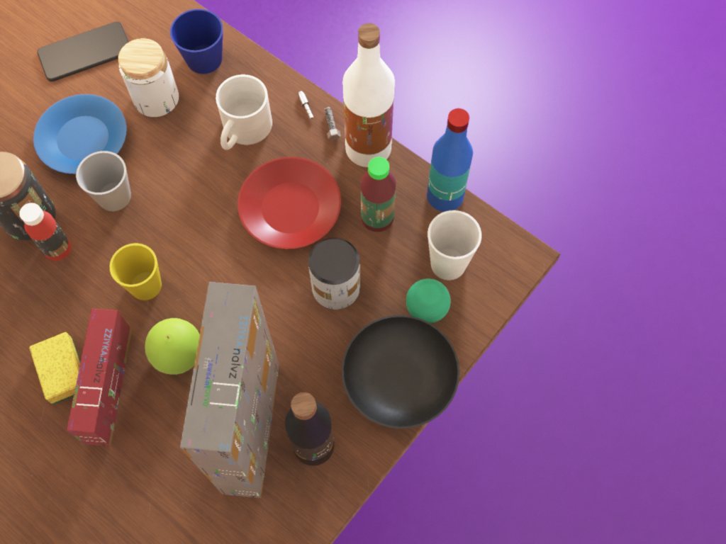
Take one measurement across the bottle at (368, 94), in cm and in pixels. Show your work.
True size ≈ 7.4 cm
Edge pixels: (343, 94), (393, 94)
Size in the image = 393 - 343 = 50 px
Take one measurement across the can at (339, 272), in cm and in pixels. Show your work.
True size ≈ 7.0 cm
Edge pixels: (310, 274), (359, 272)
Size in the image = sqrt((359 - 310)^2 + (274 - 272)^2) = 49 px
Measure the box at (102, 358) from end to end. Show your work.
True size ≈ 18.9 cm
Edge pixels: (87, 443), (112, 310)
Size in the image = sqrt((112 - 87)^2 + (443 - 310)^2) = 135 px
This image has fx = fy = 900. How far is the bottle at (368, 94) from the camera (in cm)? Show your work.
Depth = focal length * true size / size in the image = 900 * 7.4 / 50 = 133.2 cm
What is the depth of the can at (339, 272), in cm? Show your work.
Depth = focal length * true size / size in the image = 900 * 7.0 / 49 = 128.6 cm
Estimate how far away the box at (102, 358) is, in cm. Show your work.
Depth = focal length * true size / size in the image = 900 * 18.9 / 135 = 126.0 cm
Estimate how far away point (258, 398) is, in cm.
116.2
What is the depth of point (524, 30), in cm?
255.8
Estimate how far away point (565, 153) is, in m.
2.402
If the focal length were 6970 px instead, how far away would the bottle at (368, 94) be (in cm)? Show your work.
Depth = focal length * true size / size in the image = 6970 * 7.4 / 50 = 1031.6 cm
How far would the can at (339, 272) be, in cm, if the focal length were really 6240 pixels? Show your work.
Depth = focal length * true size / size in the image = 6240 * 7.0 / 49 = 891.4 cm
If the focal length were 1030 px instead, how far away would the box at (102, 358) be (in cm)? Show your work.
Depth = focal length * true size / size in the image = 1030 * 18.9 / 135 = 144.2 cm
